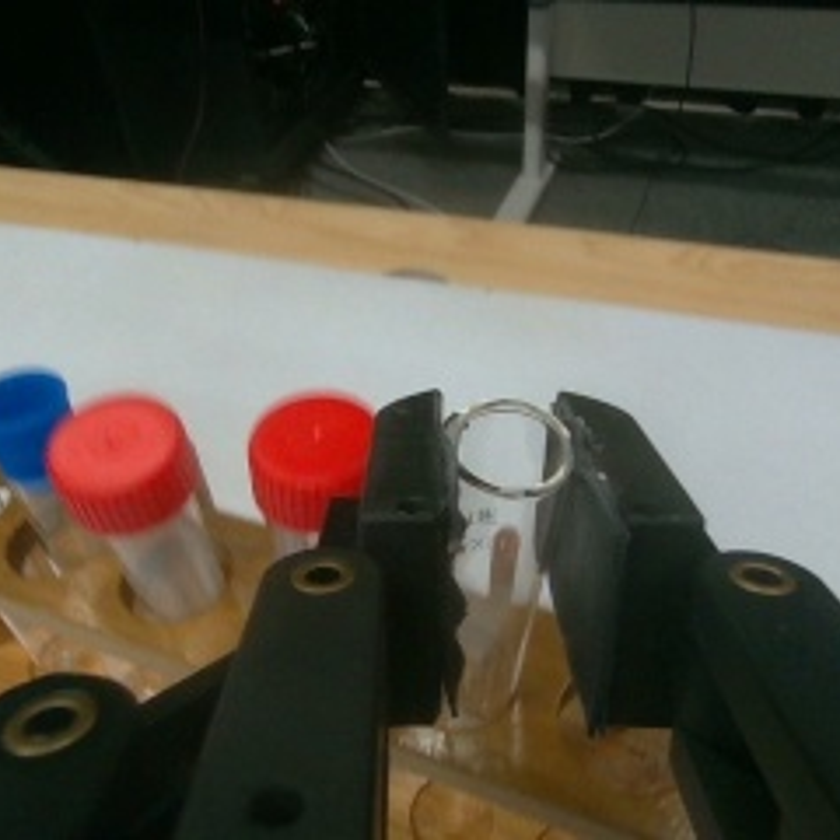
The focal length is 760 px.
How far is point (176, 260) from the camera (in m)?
0.403
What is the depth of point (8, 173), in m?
0.539
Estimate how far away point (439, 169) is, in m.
1.812
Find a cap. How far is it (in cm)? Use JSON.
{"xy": [313, 432], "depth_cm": 11.4}
